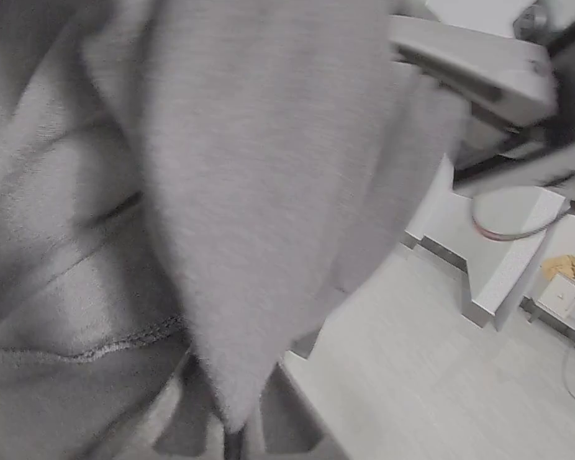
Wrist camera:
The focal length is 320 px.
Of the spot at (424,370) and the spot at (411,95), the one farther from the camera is the spot at (424,370).
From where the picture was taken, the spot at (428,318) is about 149.9 centimetres away.
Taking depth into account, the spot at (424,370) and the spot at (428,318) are 43.4 centimetres apart.
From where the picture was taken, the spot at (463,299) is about 188.5 centimetres away.
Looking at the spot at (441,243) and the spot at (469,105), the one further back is the spot at (441,243).
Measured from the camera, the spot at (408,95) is 9.8 centimetres away.
